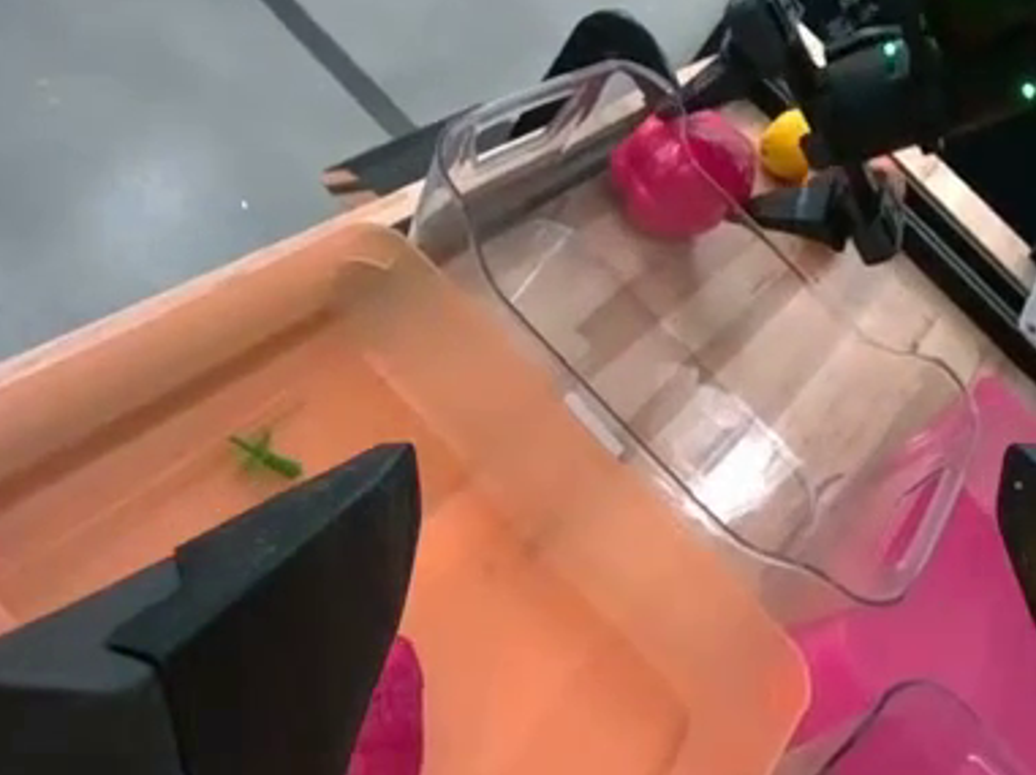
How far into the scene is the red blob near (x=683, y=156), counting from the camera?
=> About 52.8 centimeters from the camera.
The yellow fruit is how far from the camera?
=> I'd say 64.1 centimeters.
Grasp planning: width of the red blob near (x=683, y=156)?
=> My estimate is 8.6 centimeters.
